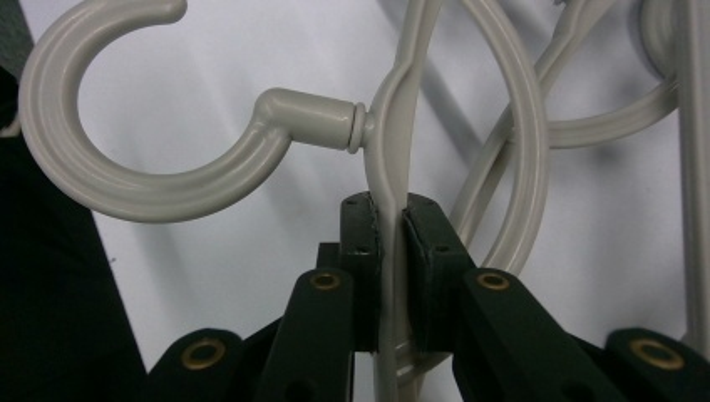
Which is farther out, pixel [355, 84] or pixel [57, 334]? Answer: pixel [57, 334]
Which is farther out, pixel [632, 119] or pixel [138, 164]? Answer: pixel [138, 164]
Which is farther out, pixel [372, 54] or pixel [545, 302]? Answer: pixel [372, 54]
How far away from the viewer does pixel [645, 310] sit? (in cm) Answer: 12.9
